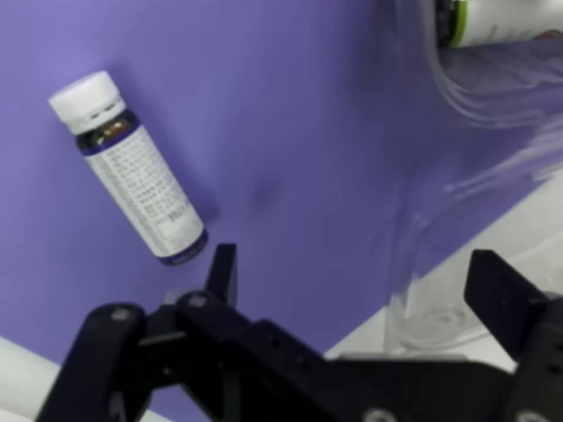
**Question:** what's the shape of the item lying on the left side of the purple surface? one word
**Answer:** cylindrical

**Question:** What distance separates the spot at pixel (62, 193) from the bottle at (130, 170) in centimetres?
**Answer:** 3.9cm.

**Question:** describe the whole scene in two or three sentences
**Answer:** the camera looks down at a purple surface with a small brown bottle lying on it, its white label covered in fine print. clear plastic containers sit on the right, and the top one has another item with a white label and a green edge in it. black gripper fingers reach in from the bottom, and some white surface shows at the lower corners.

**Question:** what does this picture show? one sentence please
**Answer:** a small dark bottle with a white cap and a printed label lies on a purple surface, with black gripper parts at the bottom and clear plastic containers on the right.

